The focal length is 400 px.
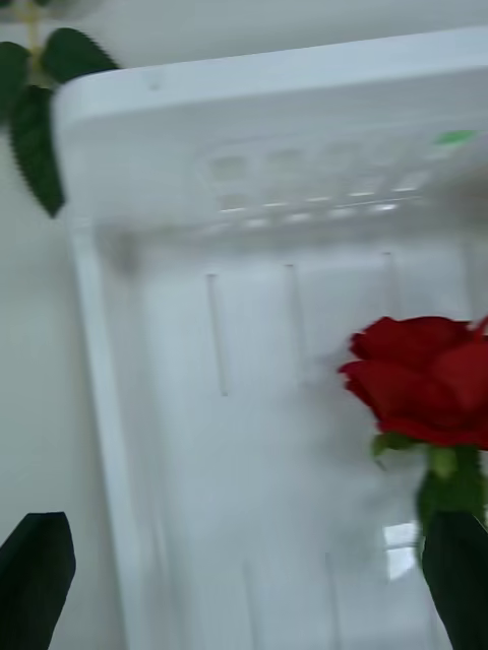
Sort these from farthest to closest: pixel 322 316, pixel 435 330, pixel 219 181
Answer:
pixel 322 316 > pixel 435 330 > pixel 219 181

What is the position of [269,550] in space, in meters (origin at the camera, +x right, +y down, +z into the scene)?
(0.019, 0.140, 0.248)

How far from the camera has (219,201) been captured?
0.212m

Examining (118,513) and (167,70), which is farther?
(118,513)

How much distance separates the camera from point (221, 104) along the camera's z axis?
0.437 ft

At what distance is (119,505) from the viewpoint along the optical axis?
0.214 m

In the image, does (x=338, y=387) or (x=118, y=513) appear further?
(x=338, y=387)

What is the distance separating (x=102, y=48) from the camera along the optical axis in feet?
0.802

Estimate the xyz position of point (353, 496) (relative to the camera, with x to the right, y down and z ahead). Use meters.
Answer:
(0.071, 0.105, 0.246)

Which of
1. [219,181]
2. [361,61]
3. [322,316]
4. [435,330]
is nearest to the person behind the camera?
[361,61]

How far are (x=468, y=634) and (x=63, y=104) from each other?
187 millimetres

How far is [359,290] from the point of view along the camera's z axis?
24.4 centimetres

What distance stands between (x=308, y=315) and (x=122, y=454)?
5.23 inches

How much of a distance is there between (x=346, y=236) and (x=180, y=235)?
101 mm

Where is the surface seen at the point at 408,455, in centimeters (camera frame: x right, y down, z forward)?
(10.4, 7.9, 24.4)

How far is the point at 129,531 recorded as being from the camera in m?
0.214

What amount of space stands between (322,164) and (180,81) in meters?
0.079

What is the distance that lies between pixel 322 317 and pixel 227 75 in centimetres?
14.8

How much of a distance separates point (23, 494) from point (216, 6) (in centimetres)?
33.1

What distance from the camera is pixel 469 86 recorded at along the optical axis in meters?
0.137

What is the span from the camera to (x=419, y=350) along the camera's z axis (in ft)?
0.704

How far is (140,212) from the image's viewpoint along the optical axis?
21.3 cm

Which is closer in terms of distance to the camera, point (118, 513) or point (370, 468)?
point (118, 513)
